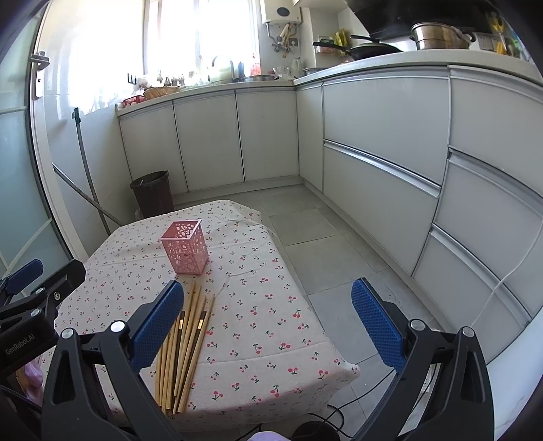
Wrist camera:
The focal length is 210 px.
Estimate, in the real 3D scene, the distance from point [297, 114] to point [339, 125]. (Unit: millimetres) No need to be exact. Approximately 546 mm
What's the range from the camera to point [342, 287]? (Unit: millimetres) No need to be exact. Approximately 697 mm
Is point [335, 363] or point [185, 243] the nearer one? Point [335, 363]
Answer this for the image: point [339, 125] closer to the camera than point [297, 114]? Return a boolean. True
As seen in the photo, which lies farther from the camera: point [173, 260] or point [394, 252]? Point [394, 252]
